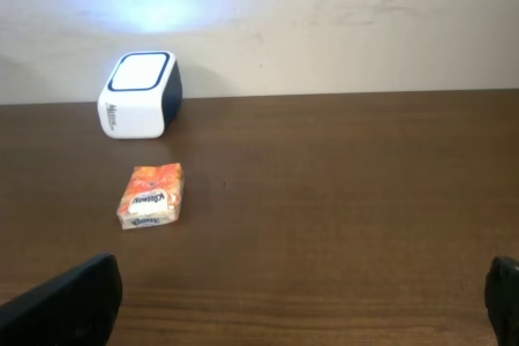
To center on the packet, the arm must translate left.
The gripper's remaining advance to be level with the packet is 0.233 metres.
